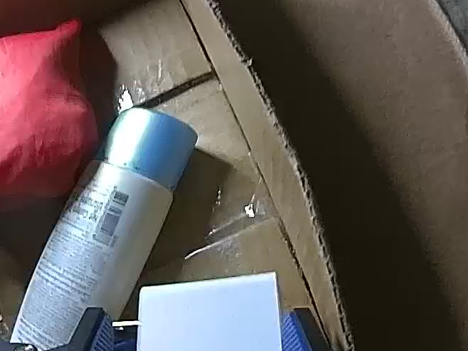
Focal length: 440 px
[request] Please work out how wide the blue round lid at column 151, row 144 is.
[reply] Around 0.038 m across.
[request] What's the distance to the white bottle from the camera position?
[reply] Roughly 0.173 m from the viewpoint.
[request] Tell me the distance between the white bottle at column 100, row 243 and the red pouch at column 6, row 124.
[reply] Looks like 0.070 m.
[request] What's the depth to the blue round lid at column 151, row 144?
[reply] Roughly 0.182 m from the viewpoint.
